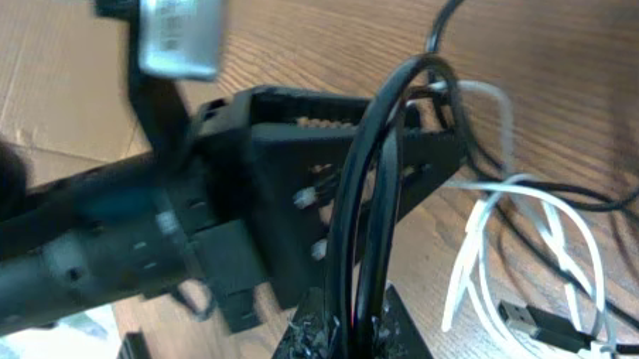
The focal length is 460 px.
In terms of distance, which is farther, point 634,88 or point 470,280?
point 470,280

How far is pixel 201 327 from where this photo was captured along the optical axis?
1.874 ft

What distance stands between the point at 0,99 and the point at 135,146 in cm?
23.3

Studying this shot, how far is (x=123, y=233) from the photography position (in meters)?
0.16

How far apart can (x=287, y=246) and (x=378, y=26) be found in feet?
1.07

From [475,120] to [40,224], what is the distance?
26.7cm

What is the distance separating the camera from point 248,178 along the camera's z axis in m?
0.14

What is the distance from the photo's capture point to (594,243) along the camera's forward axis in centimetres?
24.5

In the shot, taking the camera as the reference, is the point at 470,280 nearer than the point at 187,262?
No

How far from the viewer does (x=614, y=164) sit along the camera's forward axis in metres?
0.24

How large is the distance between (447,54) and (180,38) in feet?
0.85

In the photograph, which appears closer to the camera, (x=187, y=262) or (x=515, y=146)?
(x=187, y=262)

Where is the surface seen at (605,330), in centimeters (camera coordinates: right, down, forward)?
(14.8, 7.8, 23.1)

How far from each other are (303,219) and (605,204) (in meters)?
0.19

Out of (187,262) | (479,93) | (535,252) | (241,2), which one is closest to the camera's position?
(187,262)

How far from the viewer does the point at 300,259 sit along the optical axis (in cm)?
15.0

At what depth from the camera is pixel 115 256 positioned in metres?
0.17

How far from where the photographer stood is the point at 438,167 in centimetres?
16.2

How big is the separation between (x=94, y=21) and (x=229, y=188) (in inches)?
32.86

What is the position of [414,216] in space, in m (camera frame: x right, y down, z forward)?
(0.073, 0.028, 0.347)

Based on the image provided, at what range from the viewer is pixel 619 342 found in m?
0.23

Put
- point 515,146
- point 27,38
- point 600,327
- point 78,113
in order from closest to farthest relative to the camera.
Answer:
point 600,327
point 515,146
point 27,38
point 78,113

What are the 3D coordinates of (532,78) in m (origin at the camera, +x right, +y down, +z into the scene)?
(0.140, -0.066, 0.292)
